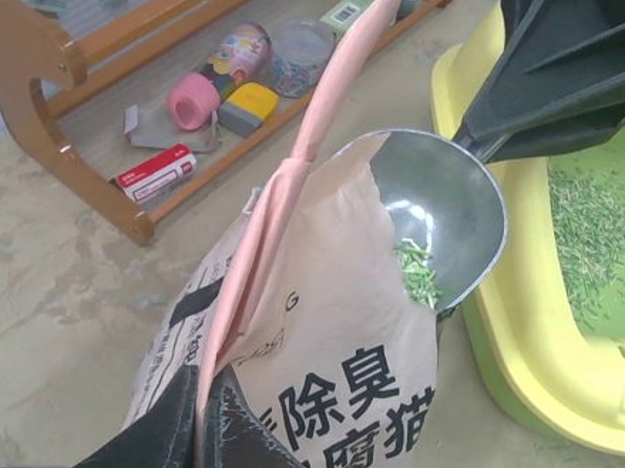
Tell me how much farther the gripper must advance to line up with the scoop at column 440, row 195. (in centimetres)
11.0 cm.
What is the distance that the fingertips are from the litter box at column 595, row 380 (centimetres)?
25.6 cm.
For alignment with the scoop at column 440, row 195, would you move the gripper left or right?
Right.
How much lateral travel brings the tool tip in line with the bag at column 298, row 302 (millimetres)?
28 mm right.
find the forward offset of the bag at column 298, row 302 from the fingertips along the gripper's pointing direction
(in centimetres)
3.3 cm.
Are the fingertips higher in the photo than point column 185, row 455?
Yes.
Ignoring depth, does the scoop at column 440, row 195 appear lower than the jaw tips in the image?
No.
